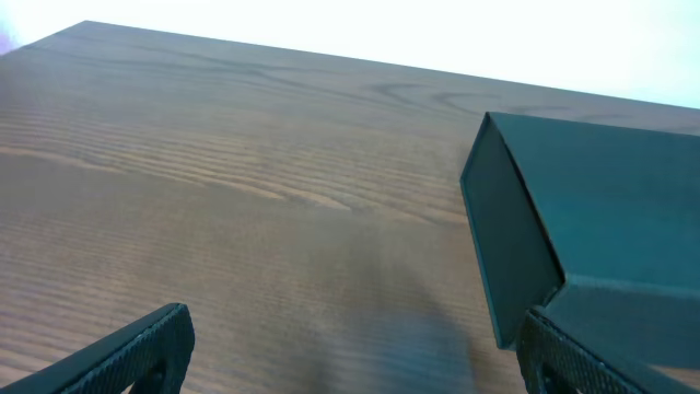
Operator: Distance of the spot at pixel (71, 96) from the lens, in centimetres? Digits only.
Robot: 42.9
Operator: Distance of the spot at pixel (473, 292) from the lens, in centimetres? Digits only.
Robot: 27.5
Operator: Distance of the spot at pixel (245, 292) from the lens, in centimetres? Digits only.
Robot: 25.9
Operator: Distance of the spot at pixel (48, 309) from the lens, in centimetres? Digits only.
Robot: 23.7
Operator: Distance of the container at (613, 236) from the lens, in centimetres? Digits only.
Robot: 20.3
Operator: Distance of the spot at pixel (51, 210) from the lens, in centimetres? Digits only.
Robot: 29.7
